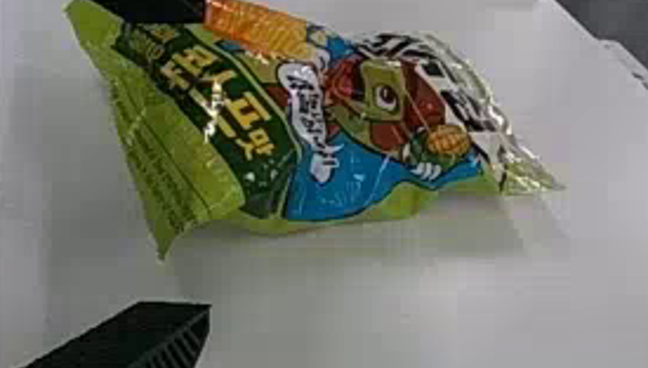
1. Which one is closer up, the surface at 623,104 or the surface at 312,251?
the surface at 312,251
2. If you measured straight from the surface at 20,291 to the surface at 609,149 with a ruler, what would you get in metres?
approx. 0.389 meters
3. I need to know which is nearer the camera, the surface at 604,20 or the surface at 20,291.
the surface at 20,291
